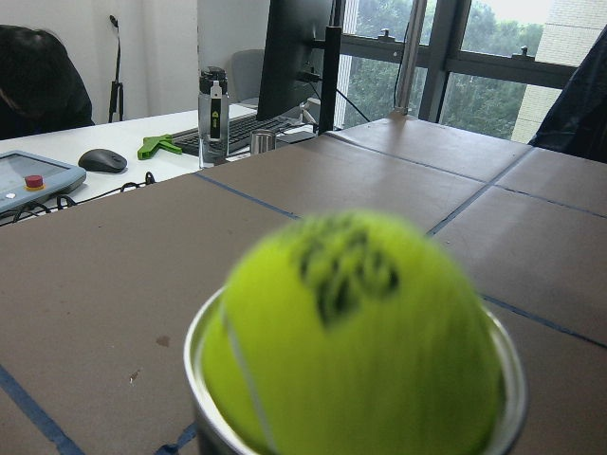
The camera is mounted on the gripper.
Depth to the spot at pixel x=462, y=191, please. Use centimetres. 80.1
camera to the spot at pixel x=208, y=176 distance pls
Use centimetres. 75.2
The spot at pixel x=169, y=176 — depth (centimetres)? 101.0
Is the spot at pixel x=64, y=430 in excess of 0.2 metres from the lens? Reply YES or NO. YES
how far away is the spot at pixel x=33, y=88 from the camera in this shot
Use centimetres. 122.3
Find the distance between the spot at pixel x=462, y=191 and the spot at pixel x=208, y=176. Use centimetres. 45.3
